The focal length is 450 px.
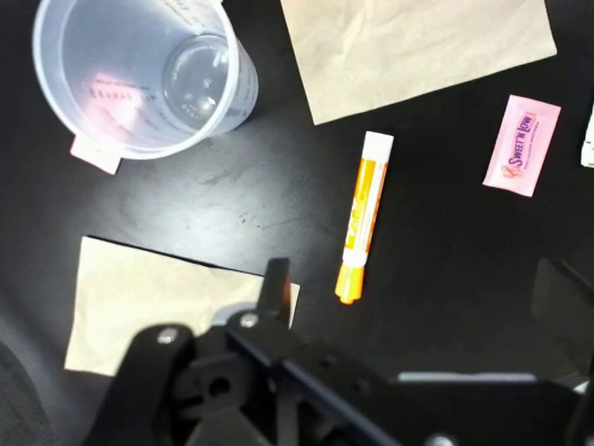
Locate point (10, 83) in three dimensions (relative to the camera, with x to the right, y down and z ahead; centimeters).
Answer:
(-20.1, -9.8, 33.5)

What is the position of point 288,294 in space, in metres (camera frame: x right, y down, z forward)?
(-0.003, 0.022, 0.140)

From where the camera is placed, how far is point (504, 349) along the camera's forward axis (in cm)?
32.7

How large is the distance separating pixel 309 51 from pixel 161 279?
0.642 ft

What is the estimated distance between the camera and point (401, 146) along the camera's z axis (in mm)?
309

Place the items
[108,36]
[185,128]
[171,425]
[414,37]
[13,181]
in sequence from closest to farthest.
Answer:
[171,425], [108,36], [414,37], [185,128], [13,181]

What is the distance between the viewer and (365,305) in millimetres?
333

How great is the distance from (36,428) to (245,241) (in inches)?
62.39

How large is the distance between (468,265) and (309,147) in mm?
142

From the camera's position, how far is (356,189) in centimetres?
31.1

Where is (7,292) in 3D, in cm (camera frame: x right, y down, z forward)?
(-22.3, 5.4, 36.7)

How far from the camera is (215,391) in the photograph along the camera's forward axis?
0.116 m

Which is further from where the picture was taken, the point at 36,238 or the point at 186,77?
the point at 36,238

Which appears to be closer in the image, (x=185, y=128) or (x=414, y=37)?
(x=414, y=37)

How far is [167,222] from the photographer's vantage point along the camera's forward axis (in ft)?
1.115

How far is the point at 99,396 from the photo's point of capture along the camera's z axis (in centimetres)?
37.3

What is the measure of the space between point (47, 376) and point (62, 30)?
27.9cm

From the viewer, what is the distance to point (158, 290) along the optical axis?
0.348 meters

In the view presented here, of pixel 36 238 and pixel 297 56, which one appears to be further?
pixel 36 238

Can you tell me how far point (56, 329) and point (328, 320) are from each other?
21.2 centimetres

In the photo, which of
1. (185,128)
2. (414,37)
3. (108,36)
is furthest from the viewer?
(185,128)

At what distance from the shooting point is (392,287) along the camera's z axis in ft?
1.076

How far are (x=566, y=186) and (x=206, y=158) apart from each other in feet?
0.821
